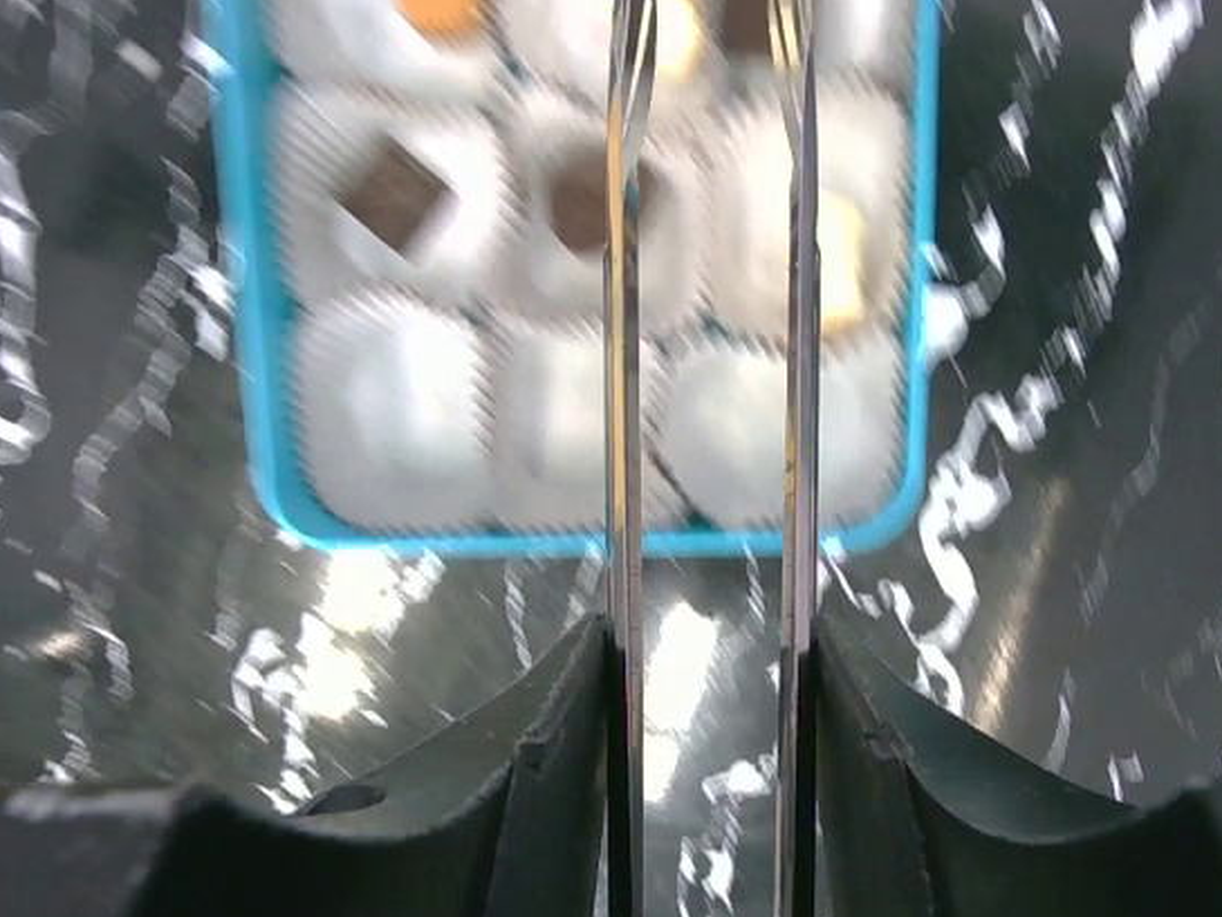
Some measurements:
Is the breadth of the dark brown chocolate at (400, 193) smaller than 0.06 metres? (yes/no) yes
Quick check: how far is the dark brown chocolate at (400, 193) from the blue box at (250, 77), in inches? 1.9 inches
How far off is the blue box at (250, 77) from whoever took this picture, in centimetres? 23.1 centimetres
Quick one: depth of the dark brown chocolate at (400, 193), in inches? 10.6 inches
